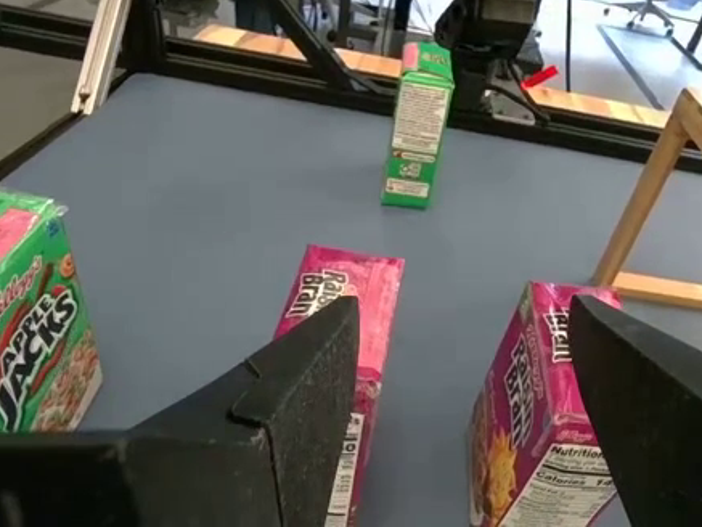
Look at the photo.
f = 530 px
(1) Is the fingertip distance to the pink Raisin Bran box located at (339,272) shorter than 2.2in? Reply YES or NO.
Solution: NO
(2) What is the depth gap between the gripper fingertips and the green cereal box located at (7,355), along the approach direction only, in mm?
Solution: 71
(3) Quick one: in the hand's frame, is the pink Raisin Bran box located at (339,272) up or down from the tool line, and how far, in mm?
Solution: down 27
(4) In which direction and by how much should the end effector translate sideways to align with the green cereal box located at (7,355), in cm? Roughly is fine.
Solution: left 17
